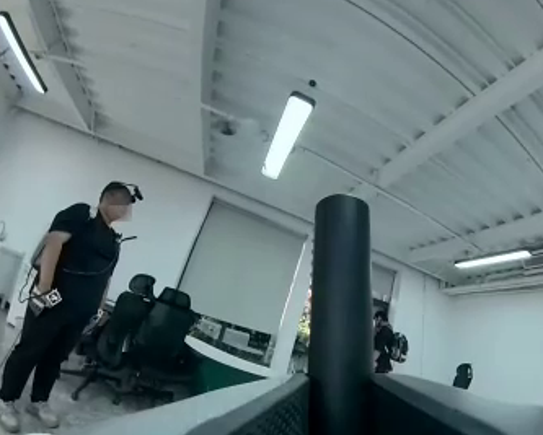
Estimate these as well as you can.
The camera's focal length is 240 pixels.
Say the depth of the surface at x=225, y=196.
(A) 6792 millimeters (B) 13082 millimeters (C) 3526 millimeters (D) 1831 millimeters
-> (C) 3526 millimeters
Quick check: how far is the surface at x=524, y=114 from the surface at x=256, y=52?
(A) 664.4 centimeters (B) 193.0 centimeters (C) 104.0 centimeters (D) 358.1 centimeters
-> (B) 193.0 centimeters
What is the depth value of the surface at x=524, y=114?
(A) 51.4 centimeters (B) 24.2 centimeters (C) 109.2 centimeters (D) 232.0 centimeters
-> (C) 109.2 centimeters
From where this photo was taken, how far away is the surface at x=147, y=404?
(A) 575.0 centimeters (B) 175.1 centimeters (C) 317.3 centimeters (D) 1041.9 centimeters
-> (B) 175.1 centimeters
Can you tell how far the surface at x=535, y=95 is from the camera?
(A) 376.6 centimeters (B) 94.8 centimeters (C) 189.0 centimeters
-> (B) 94.8 centimeters
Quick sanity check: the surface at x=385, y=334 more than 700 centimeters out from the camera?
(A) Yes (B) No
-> (B) No
